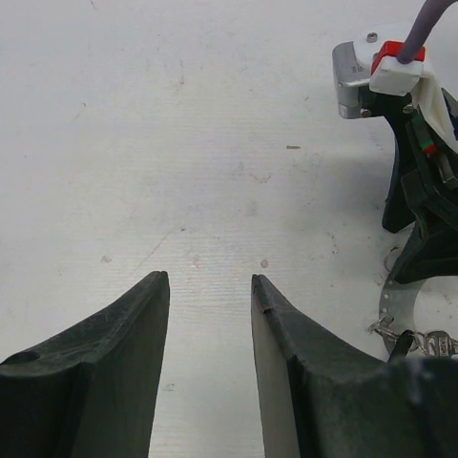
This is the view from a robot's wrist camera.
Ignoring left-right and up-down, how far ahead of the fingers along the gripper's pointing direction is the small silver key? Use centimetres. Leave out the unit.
5.9

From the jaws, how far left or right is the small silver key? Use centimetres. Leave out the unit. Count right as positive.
+18.1

